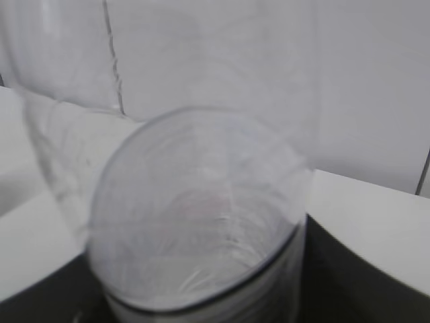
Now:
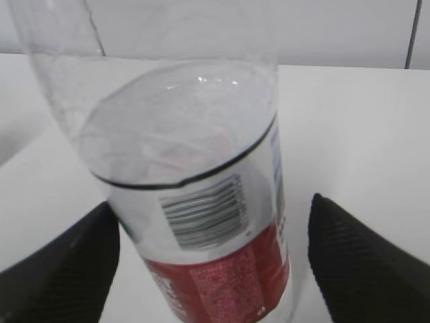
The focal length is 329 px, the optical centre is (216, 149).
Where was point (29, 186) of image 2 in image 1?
[22, 259]
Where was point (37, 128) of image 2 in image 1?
[45, 190]
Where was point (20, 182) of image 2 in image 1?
[15, 251]
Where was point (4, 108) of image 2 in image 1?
[15, 158]
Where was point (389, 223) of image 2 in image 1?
out of view
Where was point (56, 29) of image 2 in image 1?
[84, 87]
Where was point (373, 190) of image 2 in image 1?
out of view
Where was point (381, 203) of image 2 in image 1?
out of view
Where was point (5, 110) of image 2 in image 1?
[17, 160]
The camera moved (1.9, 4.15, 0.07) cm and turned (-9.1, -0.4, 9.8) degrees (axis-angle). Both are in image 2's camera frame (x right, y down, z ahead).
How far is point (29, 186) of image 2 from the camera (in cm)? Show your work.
Same point in image 1: (22, 259)
Lens distortion: small
Corrected for the turn = (22, 259) rotated by (9.1, 0.4, -9.8) degrees = (50, 232)
Disparity in y = 232 - 186 = 46 px
Pixels from centre = 232 - 149 = 83 px
Depth = (focal length × move down - pixels from centre × move ahead) / disparity = (329 × 4.15 - 83 × 0.07) / 46 = (1365.35 - 5.81) / 46 = 1359.54 / 46 = 29.6 cm
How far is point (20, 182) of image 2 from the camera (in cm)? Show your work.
Same point in image 1: (15, 251)
Lens distortion: small
Corrected for the turn = (15, 251) rotated by (9.1, 0.4, -9.8) degrees = (42, 226)
Disparity in y = 226 - 182 = 44 px
Pixels from centre = 226 - 149 = 77 px
Depth = (focal length × move down - pixels from centre × move ahead) / disparity = (329 × 4.15 - 77 × 0.07) / 44 = (1365.35 - 5.39) / 44 = 1359.96 / 44 = 30.9 cm
